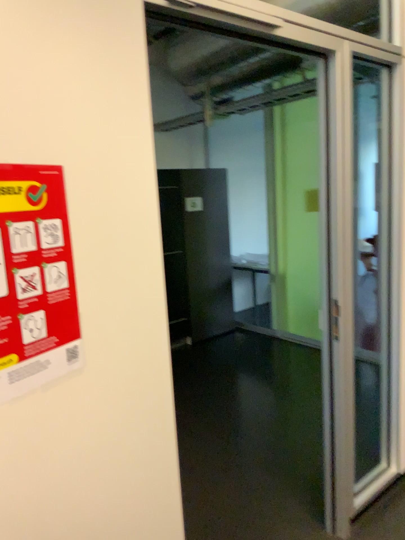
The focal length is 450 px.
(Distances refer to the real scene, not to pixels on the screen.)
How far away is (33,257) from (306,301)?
4.11 metres

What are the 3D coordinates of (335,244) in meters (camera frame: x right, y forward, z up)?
(0.55, 1.83, 0.08)

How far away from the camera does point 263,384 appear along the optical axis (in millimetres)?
3799

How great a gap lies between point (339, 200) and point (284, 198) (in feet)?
9.57

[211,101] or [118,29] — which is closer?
[118,29]

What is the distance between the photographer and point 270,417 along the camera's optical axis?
127 inches

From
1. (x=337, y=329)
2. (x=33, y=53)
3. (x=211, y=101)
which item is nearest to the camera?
(x=33, y=53)

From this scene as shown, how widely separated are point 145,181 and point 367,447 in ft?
5.48

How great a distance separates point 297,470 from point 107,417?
1.95 meters

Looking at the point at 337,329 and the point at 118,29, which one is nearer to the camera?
the point at 118,29

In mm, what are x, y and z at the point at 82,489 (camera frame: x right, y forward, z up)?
(-256, 958, -484)

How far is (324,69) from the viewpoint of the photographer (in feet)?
5.69

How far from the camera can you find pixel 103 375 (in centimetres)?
101

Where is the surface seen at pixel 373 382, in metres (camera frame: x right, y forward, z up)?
(0.80, 2.07, -0.55)

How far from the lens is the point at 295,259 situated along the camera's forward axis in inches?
185

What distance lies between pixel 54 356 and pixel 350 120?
1.49m

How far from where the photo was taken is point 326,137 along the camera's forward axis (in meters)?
1.74

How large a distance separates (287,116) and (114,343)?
4.00 metres

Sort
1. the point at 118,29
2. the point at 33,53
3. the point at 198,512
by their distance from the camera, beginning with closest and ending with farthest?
the point at 33,53 → the point at 118,29 → the point at 198,512

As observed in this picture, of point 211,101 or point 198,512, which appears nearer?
point 198,512

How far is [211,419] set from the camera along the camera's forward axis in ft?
10.6

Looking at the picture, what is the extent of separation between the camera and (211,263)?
4.84 meters

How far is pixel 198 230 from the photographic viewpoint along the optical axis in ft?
15.4
